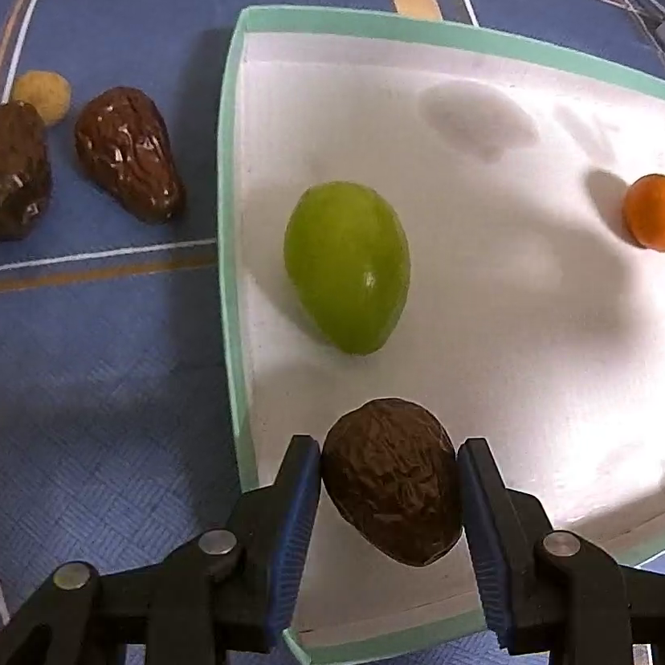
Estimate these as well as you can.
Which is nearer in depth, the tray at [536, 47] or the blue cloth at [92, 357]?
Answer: the blue cloth
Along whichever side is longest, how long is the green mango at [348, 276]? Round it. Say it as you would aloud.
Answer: five centimetres
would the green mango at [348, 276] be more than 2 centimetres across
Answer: yes
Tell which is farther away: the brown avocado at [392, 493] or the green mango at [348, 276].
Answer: the green mango
